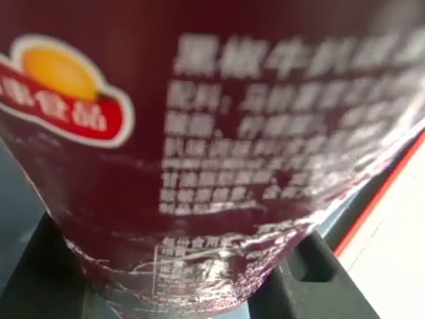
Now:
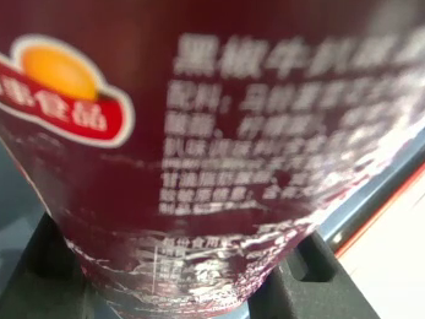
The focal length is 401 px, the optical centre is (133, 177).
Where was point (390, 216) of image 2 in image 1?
[368, 227]
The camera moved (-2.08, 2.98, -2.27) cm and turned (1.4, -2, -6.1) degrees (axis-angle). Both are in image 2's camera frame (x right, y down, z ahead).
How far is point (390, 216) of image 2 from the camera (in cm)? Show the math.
In image 1: (368, 227)
Lens distortion: small
Without the rotation = (368, 227) rotated by (-1.4, 2, 6.1) degrees = (381, 264)
Shift in y = 264 − 216 = 48 px
Pixels from centre = 264 − 177 = 87 px
Depth = (focal length × move down − pixels from centre × move ahead) / shift = (401 × 2.98 − 87 × (-2.27)) / 48 = (1194.98 − (-197.49)) / 48 = 1392.47 / 48 = 29.0 cm
